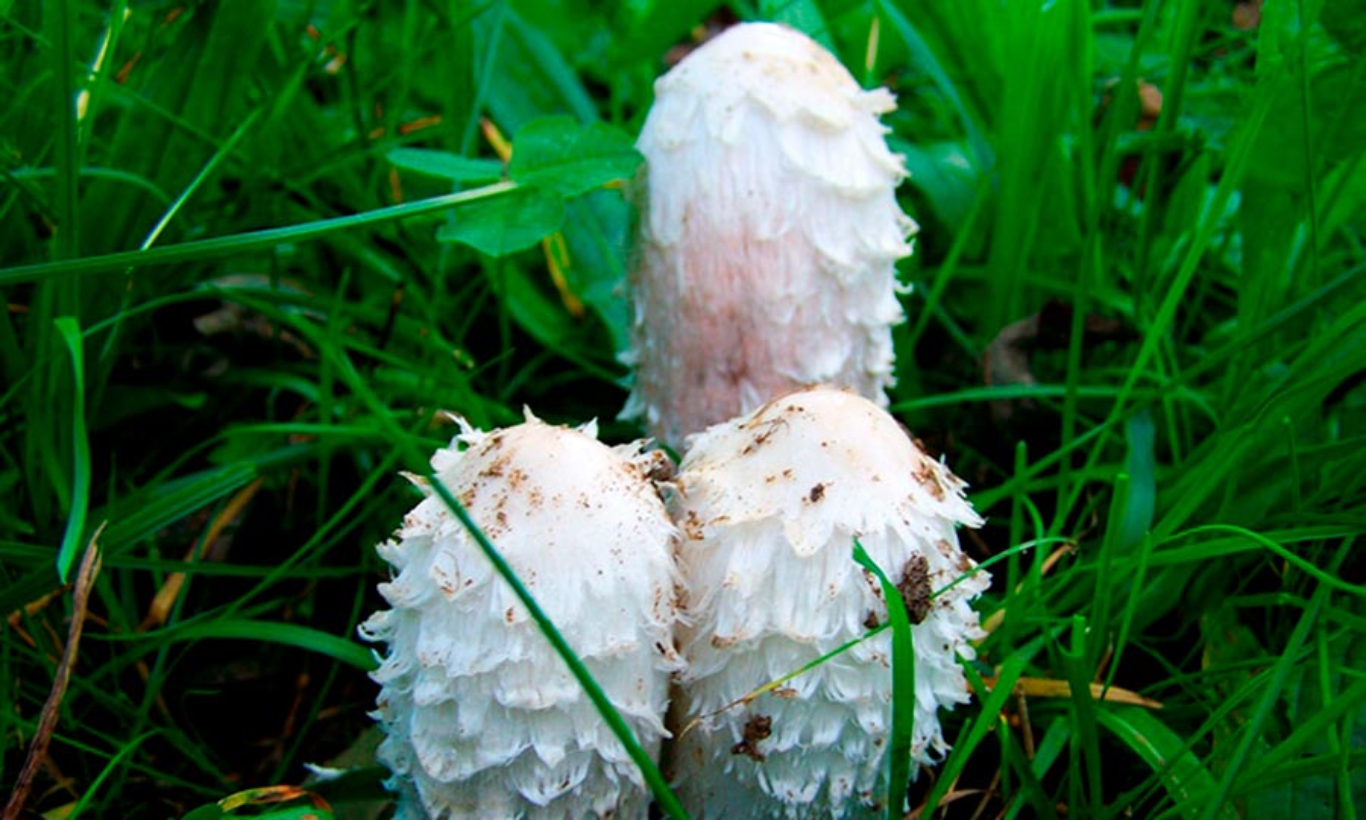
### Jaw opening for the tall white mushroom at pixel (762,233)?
Approximately 0.051 metres

